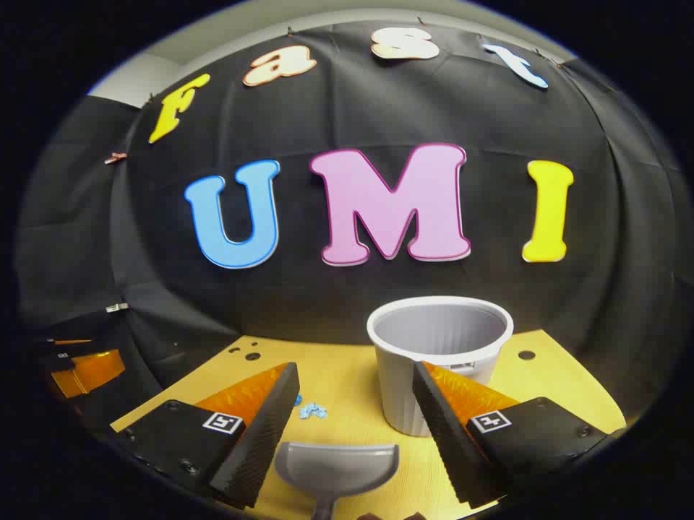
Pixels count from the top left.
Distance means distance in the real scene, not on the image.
The Euclidean distance from the point at column 314, row 247 to the point at column 408, row 326 measures thirty-two centimetres.
Seen from the camera, the point at column 302, row 399 lies at a depth of forty-three centimetres.
Looking through the camera, the point at column 330, row 178 is about fifty-two centimetres away.
The point at column 408, row 326 and the point at column 370, row 228 differ in depth, and the closer of them is the point at column 408, row 326.
The distance from the camera to the point at column 463, row 142 is forty-three centimetres.
By my estimate, the point at column 501, row 245 is forty-seven centimetres from the camera.
